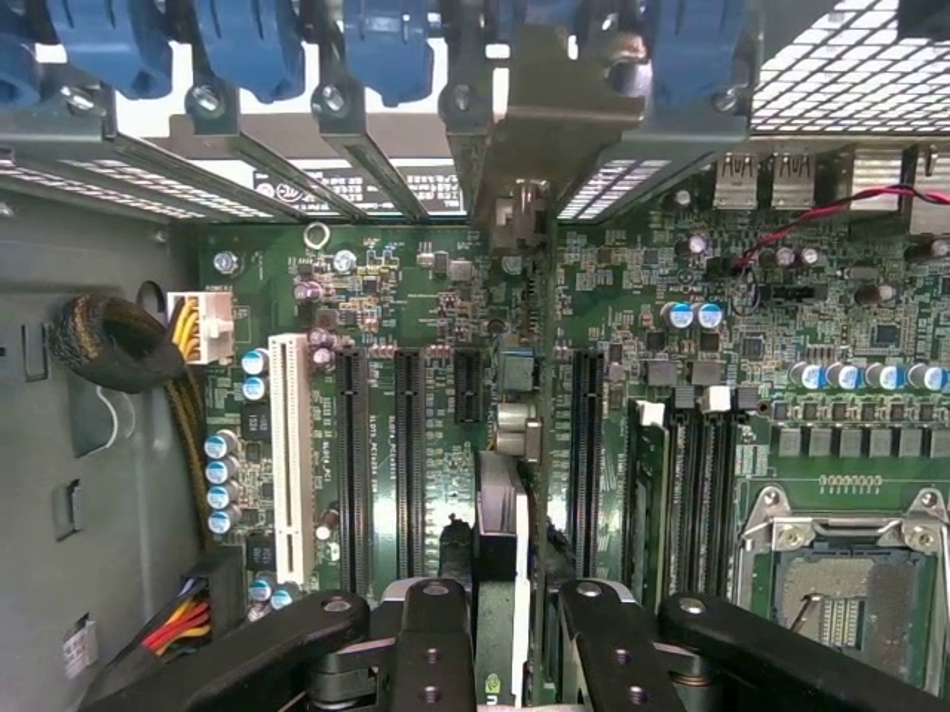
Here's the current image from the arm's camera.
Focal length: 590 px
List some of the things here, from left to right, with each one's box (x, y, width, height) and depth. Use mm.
- blue plastic clip: [48, 0, 124, 99], 79 mm
- white power connector: [166, 291, 69, 74], 188 mm
- blue plastic clip: [194, 0, 112, 104], 78 mm
- green motherboard: [196, 206, 754, 485], 204 mm
- blue silver capacitor: [203, 429, 35, 31], 202 mm
- blue silver capacitor: [205, 455, 34, 30], 203 mm
- blue silver capacitor: [240, 349, 29, 26], 199 mm
- blue silver capacitor: [242, 377, 25, 25], 200 mm
- white PCI slot: [269, 334, 46, 252], 194 mm
- black expansion slot: [335, 349, 38, 246], 201 mm
- blue plastic clip: [343, 0, 90, 107], 79 mm
- black memory slot: [395, 349, 30, 229], 200 mm
- black expansion slot: [453, 349, 31, 75], 200 mm
- black expansion slot: [569, 350, 35, 227], 198 mm
- blue plastic clip: [644, 0, 101, 110], 77 mm
- blue silver capacitor: [661, 303, 32, 26], 193 mm
- blue silver capacitor: [693, 303, 31, 28], 192 mm
- red wire: [735, 187, 215, 81], 166 mm

